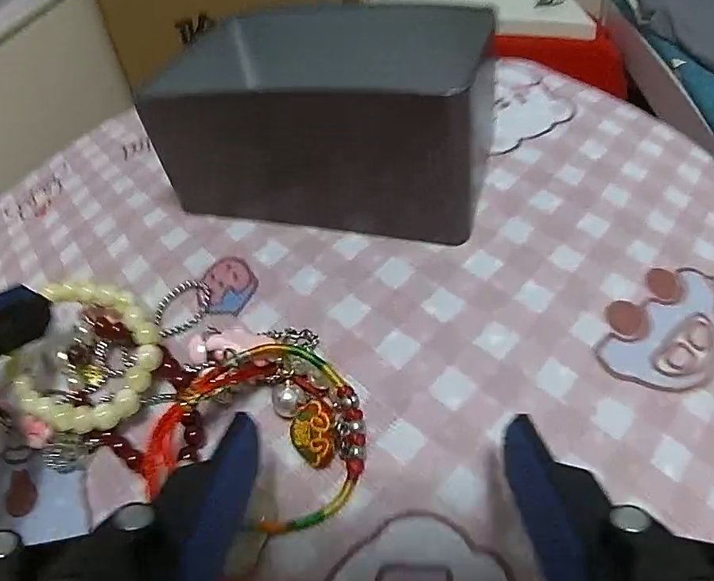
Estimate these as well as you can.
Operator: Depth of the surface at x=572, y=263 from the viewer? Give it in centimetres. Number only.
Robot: 17.8
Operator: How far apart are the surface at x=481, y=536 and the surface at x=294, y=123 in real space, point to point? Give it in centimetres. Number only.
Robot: 14.9
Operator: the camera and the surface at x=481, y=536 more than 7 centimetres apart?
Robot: yes
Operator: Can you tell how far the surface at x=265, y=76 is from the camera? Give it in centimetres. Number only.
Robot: 26.2
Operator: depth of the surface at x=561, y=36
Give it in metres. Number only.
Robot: 1.100
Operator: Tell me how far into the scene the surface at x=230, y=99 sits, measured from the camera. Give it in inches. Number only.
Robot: 6.6
